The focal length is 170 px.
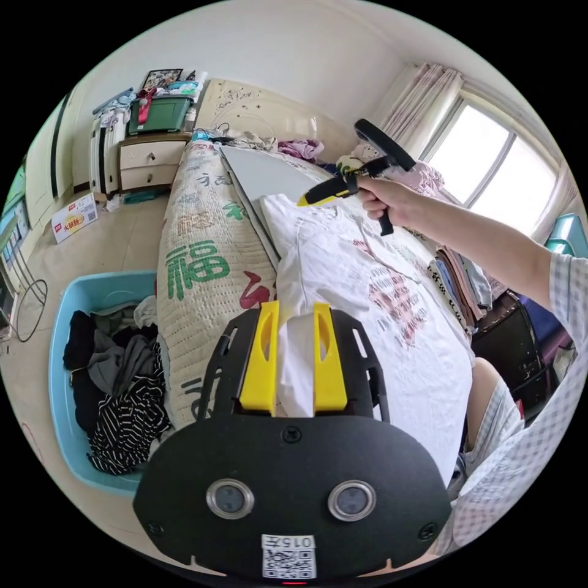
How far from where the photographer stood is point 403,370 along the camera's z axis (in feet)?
0.656

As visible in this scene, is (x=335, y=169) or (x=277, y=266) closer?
(x=277, y=266)

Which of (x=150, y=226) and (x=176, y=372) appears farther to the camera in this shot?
(x=150, y=226)

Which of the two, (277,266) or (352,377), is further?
(277,266)

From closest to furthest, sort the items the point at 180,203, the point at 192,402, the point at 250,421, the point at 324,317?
1. the point at 250,421
2. the point at 324,317
3. the point at 192,402
4. the point at 180,203

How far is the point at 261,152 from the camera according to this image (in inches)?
35.35

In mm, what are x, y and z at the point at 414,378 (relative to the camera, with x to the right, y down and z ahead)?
(170, 113, 198)

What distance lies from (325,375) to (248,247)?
245mm

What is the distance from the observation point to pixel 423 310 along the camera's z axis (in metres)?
0.338

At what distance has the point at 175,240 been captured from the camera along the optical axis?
0.754 feet

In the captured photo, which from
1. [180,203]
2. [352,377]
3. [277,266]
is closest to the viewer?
[352,377]

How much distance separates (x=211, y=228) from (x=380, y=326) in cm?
32.0

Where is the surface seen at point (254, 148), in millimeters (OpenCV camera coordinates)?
(-314, -1132, 970)

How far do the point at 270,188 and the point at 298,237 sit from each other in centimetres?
25.5

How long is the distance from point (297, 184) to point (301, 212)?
30.8cm

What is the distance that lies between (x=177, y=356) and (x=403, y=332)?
319 millimetres

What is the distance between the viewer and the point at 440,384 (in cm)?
21.2

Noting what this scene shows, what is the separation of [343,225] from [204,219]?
35.5cm

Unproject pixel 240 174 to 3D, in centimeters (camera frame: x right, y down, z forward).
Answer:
(-17.2, -38.3, 43.1)

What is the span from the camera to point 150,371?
11.59 inches

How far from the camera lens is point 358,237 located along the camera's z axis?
43.0 centimetres

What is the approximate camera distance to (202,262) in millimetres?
211

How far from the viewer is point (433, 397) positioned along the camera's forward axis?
18.7cm
